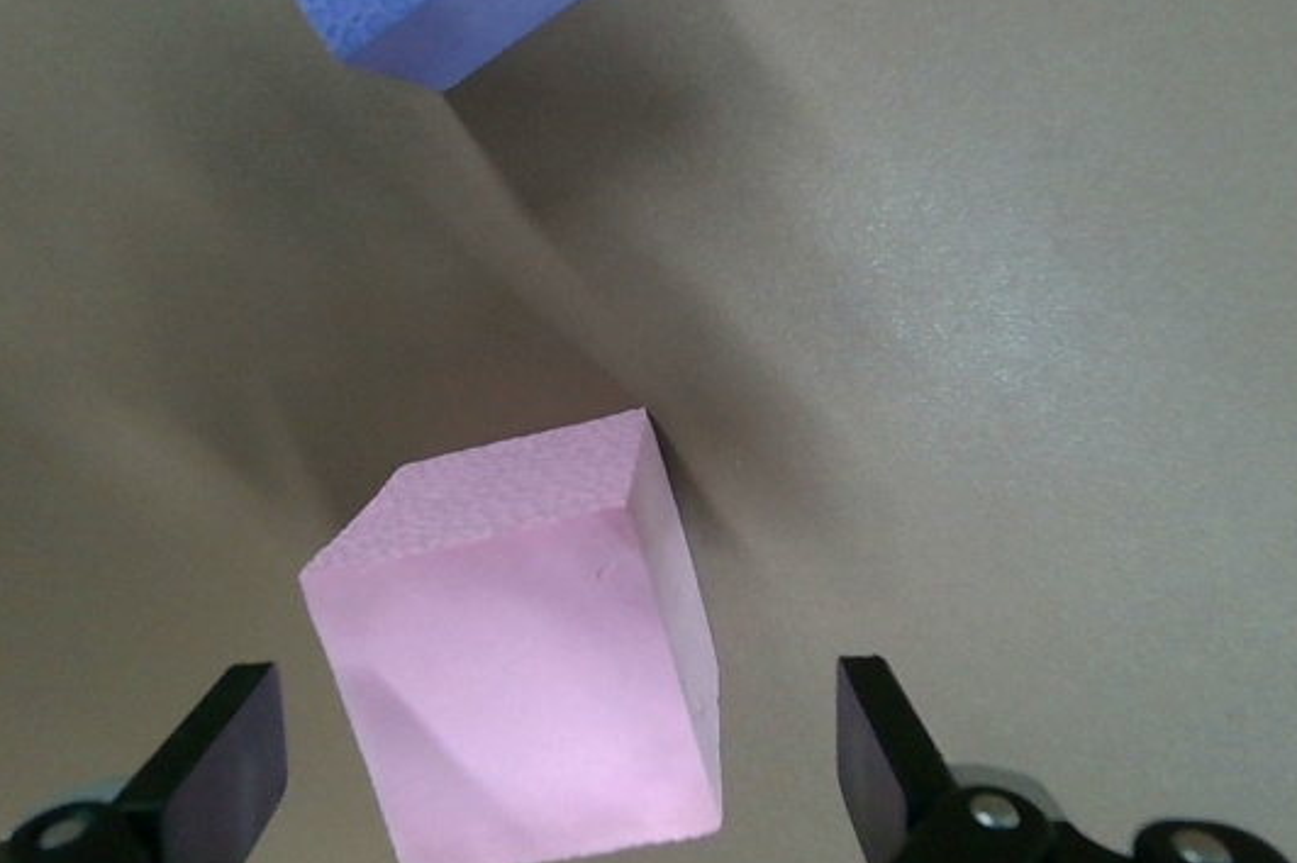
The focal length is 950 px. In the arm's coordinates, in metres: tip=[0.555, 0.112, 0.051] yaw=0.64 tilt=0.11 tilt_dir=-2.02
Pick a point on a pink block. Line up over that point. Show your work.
Pink block: at (527, 688)
Spot straight below the gripper: (563, 671)
Error right in the picture ~ -0.005 m
Error up in the picture ~ 0.002 m
Picture right, in the arm's axes = (cos(yaw), sin(yaw)) = (cos(0.64), sin(0.64)) = (0.802, 0.597)
Picture up, in the arm's axes = (-sin(yaw), cos(yaw)) = (-0.597, 0.802)
Move = error right * picture right + error up * picture up = -0.005 * (0.802, 0.597) + 0.002 * (-0.597, 0.802) = (-0.005, -0.001) m
New position = tip + move = (0.555, 0.112) + (-0.005, -0.001) = (0.550, 0.111) m
Distance to move = sqrt((-0.005)**2 + (-0.001)**2) = 0.005 m
Lined up to begin with (within 0.02 m)? 0.005 < 0.02, so yes
